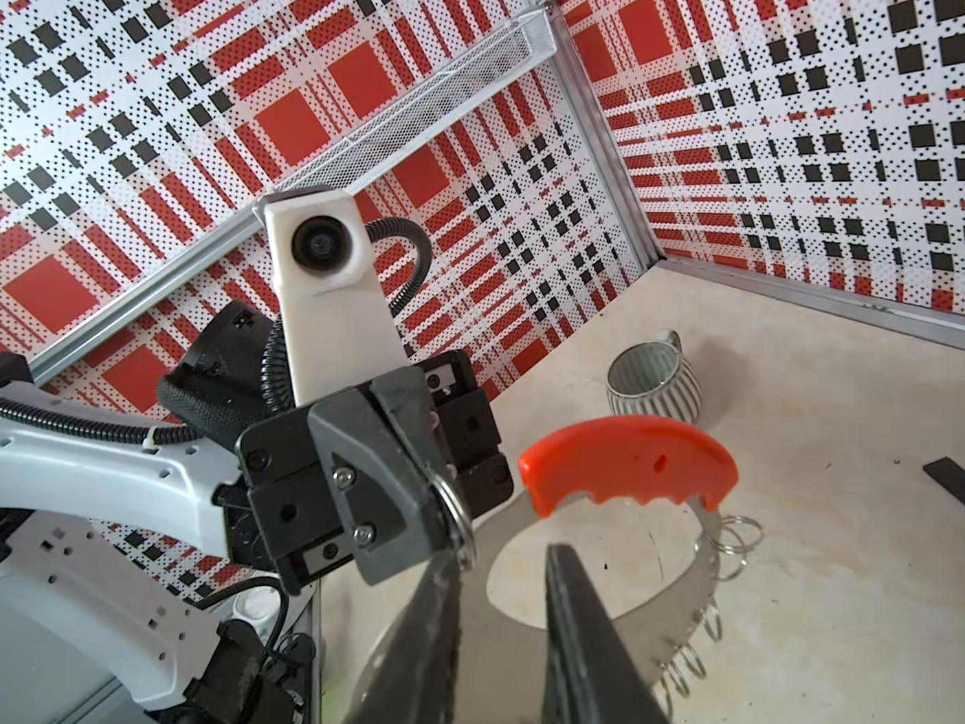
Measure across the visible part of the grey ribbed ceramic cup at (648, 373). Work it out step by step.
Real size ≈ 9.7 cm
Edge pixels: (609, 368), (696, 379)
Apparent size = √((696 - 609)² + (379 - 368)²) = 88 px
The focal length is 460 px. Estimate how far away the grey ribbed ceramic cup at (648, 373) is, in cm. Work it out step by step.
Depth = focal length × real size / apparent size = 460 × 9.7 / 88 = 50.7 cm
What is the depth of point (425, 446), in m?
0.15
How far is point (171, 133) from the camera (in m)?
0.59
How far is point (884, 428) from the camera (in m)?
0.41
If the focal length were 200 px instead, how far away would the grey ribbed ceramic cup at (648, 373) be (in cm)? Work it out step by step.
Depth = focal length × real size / apparent size = 200 × 9.7 / 88 = 22.0 cm
